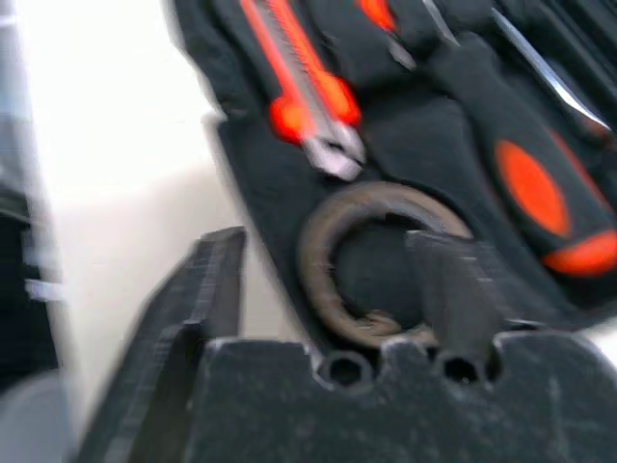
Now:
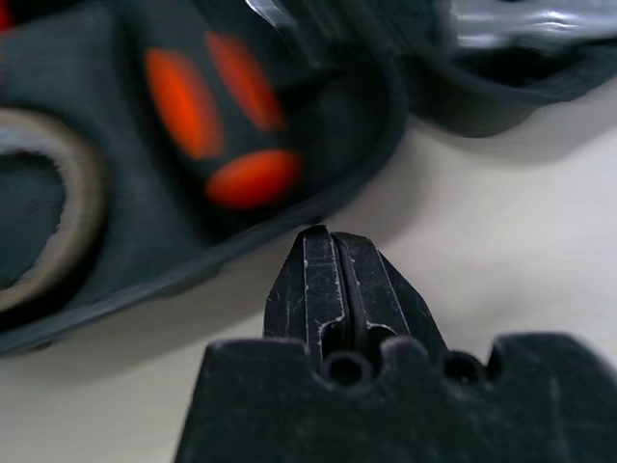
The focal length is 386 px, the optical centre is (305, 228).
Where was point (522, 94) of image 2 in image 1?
out of view
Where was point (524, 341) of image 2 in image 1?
on the gripper
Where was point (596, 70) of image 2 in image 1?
out of view
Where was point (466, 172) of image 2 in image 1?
out of view
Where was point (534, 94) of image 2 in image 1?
out of view
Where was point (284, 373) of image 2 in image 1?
on the gripper
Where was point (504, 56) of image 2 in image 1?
out of view
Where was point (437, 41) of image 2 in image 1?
out of view
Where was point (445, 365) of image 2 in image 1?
on the gripper
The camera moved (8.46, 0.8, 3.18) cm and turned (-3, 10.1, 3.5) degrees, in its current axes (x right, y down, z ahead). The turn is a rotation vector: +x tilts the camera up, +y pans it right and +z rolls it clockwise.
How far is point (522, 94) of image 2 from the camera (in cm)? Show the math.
Same point in image 1: out of view, so can't triangulate
Depth ≈ 9.9 cm
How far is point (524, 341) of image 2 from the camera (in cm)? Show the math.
Same point in image 1: it moves with the camera, so can't triangulate
Depth ≈ 6.0 cm
